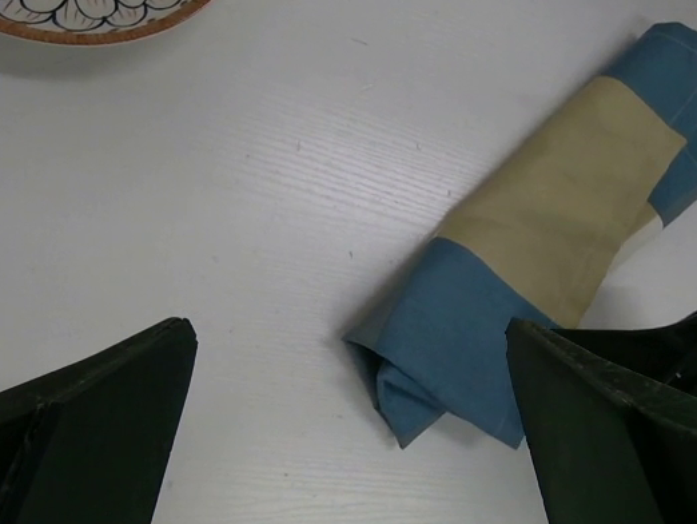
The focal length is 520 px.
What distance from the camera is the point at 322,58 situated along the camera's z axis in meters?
0.353

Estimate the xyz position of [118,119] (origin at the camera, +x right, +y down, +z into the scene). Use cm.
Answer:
(-13.5, -8.4, 31.3)

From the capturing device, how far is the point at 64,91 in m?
0.304

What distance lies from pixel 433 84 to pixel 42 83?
249 mm

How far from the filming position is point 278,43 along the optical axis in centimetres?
34.4

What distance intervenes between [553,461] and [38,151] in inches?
12.07

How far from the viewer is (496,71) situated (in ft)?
1.302

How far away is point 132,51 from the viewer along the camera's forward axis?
31.6 cm

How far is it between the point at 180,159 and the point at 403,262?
161 millimetres

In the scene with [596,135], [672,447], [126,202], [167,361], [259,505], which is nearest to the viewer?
[672,447]

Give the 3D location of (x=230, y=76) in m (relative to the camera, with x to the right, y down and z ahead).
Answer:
(-0.074, -0.116, 0.333)

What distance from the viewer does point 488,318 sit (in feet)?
1.191

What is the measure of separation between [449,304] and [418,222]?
0.062 m

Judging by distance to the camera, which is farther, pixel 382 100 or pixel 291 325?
pixel 382 100

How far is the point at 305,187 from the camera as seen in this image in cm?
34.8

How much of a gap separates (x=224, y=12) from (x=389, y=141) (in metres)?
0.133

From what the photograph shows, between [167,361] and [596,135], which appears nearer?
[167,361]

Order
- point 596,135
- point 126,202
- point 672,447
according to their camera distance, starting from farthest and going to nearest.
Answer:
1. point 596,135
2. point 126,202
3. point 672,447

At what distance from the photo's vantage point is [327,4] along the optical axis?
0.355m

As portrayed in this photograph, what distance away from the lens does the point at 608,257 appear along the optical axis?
404 millimetres

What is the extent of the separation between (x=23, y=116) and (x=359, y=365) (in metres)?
0.249

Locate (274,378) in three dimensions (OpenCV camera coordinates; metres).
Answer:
(-0.048, 0.076, 0.339)

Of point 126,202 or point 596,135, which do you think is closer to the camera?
point 126,202
